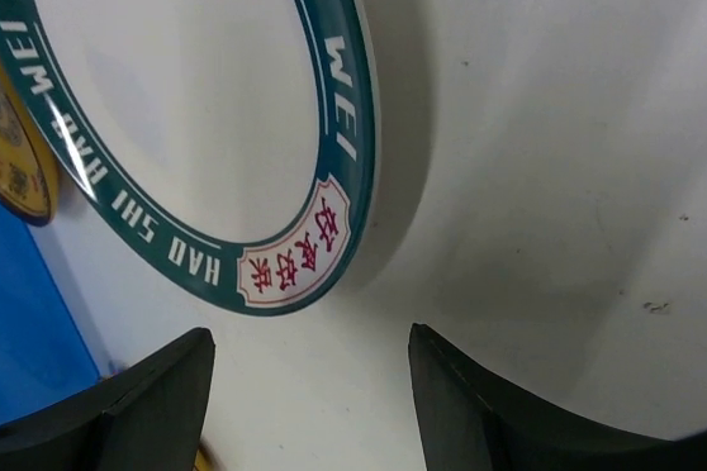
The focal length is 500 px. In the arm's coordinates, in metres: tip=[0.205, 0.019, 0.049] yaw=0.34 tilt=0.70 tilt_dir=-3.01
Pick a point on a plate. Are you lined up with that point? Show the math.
Plate: pixel (197, 87)
Spot straight below the gripper: (367, 274)
Gap right in the image ≈ -0.068 m
Gap up in the image ≈ 0.046 m
Image right, in the arm's axes = (cos(yaw), sin(yaw)) = (cos(0.34), sin(0.34)) = (0.943, 0.333)
Image up, in the arm's axes = (-sin(yaw), cos(yaw)) = (-0.333, 0.943)
Move = gap right × image right + gap up × image up = -0.068 × (0.943, 0.333) + 0.046 × (-0.333, 0.943) = (-0.079, 0.021) m
New position = tip + move = (0.205, 0.019) + (-0.079, 0.021) = (0.126, 0.040) m
Distance to move = √((-0.079)² + 0.021²) = 0.082 m
Lined up (within 0.02 m)? 0.082 ≥ 0.02, so no
